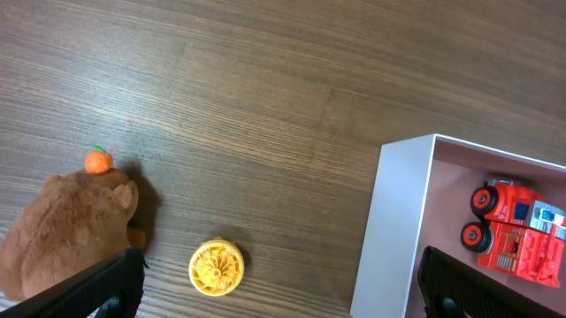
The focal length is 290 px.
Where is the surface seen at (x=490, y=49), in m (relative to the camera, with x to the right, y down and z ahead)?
(0.261, -0.139, 0.358)

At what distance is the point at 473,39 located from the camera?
356 mm

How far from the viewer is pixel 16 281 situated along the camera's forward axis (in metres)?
0.193

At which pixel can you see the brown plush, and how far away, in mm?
[61,234], 200 mm

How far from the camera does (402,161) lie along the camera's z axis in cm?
27.5

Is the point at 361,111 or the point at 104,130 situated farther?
the point at 361,111

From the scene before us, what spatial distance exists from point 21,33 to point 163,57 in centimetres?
13.5

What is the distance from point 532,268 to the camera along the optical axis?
0.276m

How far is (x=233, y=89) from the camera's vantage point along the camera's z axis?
0.308 m

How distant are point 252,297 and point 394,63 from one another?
30.8 cm

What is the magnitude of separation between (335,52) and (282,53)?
62 mm

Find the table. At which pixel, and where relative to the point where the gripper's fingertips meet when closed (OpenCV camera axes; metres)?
[266,105], offset (-0.017, -0.093, 0.217)

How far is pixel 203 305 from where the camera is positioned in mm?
290

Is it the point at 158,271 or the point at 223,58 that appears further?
the point at 223,58

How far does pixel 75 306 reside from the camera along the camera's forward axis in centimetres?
6.5

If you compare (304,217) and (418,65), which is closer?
(304,217)

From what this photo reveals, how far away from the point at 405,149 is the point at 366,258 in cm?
12.0

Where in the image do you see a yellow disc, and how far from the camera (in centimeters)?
[216,267], 26.7 centimeters

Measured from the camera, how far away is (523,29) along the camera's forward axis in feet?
1.205

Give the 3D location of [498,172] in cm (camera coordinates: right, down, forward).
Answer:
(25.0, 1.5, 33.1)
